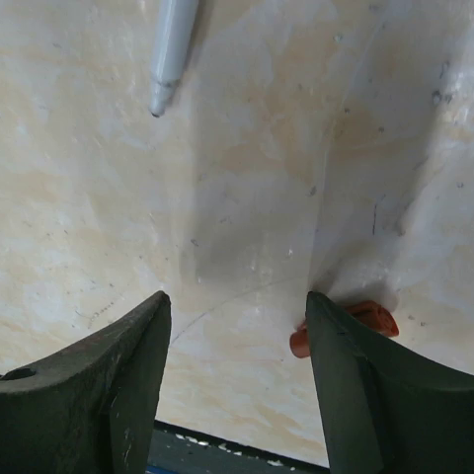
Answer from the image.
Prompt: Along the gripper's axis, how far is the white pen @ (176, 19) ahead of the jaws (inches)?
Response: ~1 in.

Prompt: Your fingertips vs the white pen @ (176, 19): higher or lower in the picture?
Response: Lower.

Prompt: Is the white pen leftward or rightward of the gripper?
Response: Left.

